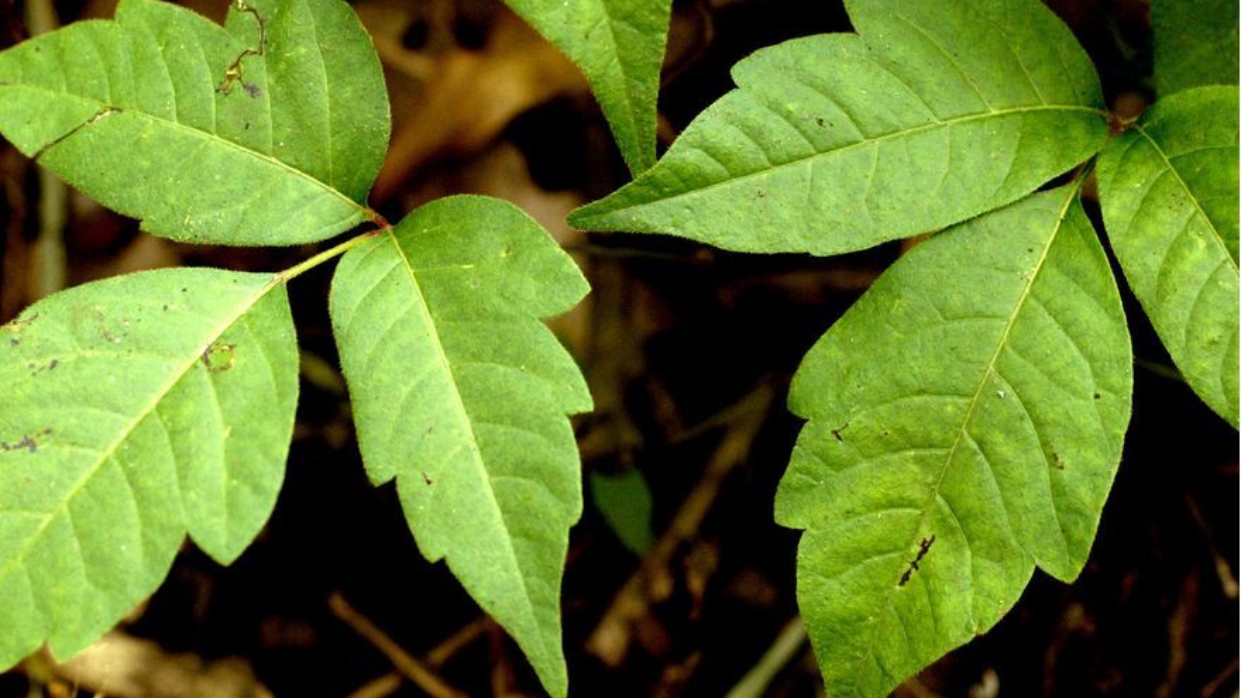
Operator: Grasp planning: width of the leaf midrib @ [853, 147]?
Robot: around 0.1 centimetres
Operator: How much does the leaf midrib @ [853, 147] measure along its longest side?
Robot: around 6.6 centimetres
